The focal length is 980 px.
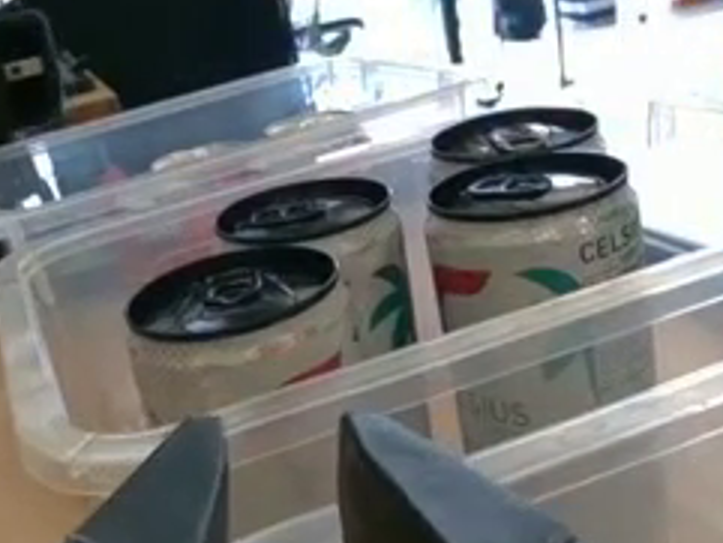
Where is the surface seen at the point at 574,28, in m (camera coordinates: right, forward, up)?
(0.817, 4.033, 0.952)

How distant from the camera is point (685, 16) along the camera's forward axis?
13.245ft

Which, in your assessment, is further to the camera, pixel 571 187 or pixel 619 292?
pixel 571 187

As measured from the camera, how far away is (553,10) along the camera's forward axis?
3.94m

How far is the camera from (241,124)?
0.60m

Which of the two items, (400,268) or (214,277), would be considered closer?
(214,277)

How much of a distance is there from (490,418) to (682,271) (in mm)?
58

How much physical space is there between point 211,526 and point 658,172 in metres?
0.33

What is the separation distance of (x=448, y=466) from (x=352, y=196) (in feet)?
0.66

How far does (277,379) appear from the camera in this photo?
217mm

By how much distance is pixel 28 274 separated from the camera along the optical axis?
32.9 centimetres

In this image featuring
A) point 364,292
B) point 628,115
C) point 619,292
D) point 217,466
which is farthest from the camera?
point 628,115

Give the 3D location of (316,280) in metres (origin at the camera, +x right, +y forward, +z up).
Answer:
(-0.012, 0.238, -0.002)

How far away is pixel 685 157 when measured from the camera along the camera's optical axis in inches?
14.57

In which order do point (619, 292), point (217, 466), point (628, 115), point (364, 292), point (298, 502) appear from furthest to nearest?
point (628, 115), point (364, 292), point (619, 292), point (298, 502), point (217, 466)

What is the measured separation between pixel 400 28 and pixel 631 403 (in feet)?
12.77

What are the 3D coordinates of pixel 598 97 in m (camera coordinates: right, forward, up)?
(0.089, 0.395, 0.066)

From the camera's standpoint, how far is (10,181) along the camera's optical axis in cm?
54.8

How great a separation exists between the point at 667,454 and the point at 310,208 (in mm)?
116

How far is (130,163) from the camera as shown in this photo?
0.58 m

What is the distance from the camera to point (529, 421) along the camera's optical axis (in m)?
0.23

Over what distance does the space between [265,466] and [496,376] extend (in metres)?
0.06
